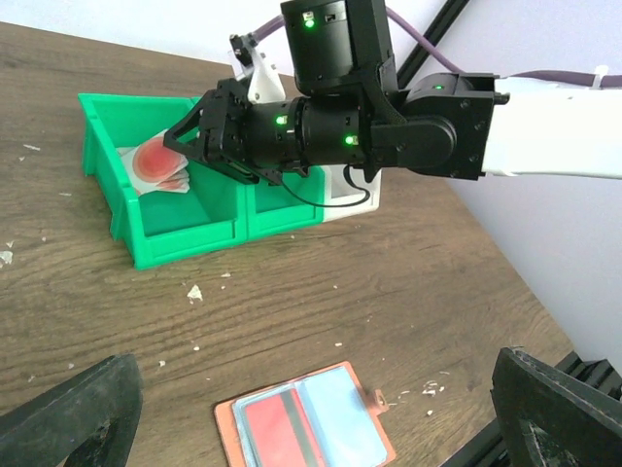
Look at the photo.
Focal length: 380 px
Query: Does the spot at (224,197) sit beyond the 0.2 meters mark from the camera? Reply YES or NO.
Result: YES.
Query: What depth would a depth sensor at the camera report for the spot at (500,440)?
Result: About 0.461 meters.
Query: The spot at (549,375) and the spot at (314,156): how much farther off is the second one?
Result: About 0.232 meters.
Query: Depth reading at the spot at (409,185)?
Result: About 0.742 meters.
